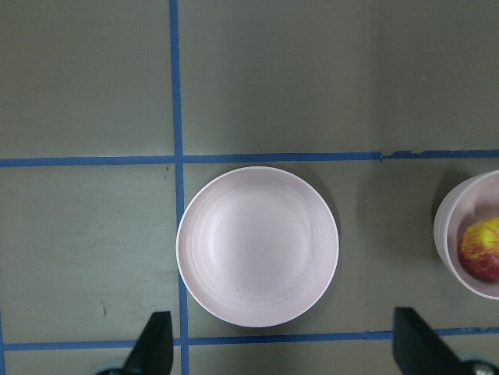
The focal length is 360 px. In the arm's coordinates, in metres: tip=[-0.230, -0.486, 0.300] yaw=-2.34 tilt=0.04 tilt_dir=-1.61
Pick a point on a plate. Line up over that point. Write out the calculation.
Plate: pixel (259, 246)
Spot straight below the gripper: (254, 215)
Error right in the image ≈ 0.006 m
Error up in the image ≈ -0.041 m
Image right, in the arm's axes = (cos(yaw), sin(yaw)) = (cos(-2.34), sin(-2.34)) = (-0.696, -0.718)
Image up, in the arm's axes = (-sin(yaw), cos(yaw)) = (0.718, -0.696)
Move = error right × image right + error up × image up = 0.006 × (-0.696, -0.718) + (-0.041) × (0.718, -0.696) = (-0.034, 0.024) m
Goal = tip + move = (-0.230, -0.486) + (-0.034, 0.024) = (-0.264, -0.462) m
Length of the move = √((-0.034)² + 0.024²) = 0.042 m
Already lined up (within 0.02 m)? 0.042 ≥ 0.02, so no
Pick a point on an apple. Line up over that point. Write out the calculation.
Apple: pixel (479, 241)
Spot straight below the gripper: (254, 215)
Error right in the image ≈ 0.262 m
Error up in the image ≈ -0.028 m
Image right, in the arm's axes = (cos(yaw), sin(yaw)) = (cos(-2.34), sin(-2.34)) = (-0.696, -0.718)
Image up, in the arm's axes = (-sin(yaw), cos(yaw)) = (0.718, -0.696)
Move = error right × image right + error up × image up = 0.262 × (-0.696, -0.718) + (-0.028) × (0.718, -0.696) = (-0.202, -0.169) m
Goal = tip + move = (-0.230, -0.486) + (-0.202, -0.169) = (-0.432, -0.655) m
Length of the move = √((-0.202)² + (-0.169)²) = 0.263 m
Already lined up (within 0.02 m)? 0.263 ≥ 0.02, so no
